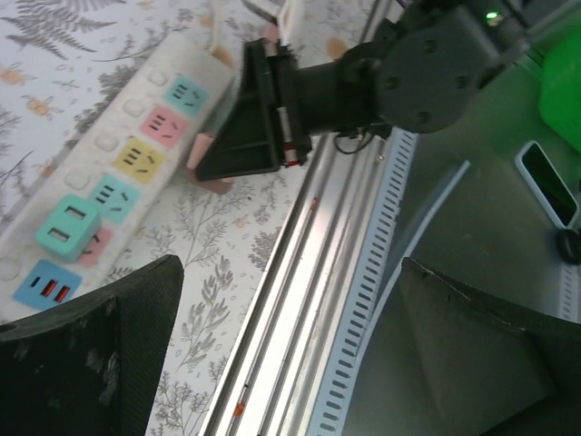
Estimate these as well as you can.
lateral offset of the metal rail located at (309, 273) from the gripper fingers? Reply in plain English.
The side-to-side move that centers the gripper on the metal rail located at (309, 273) is 2.2 cm right.
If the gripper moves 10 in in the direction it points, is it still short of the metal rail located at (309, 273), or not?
no
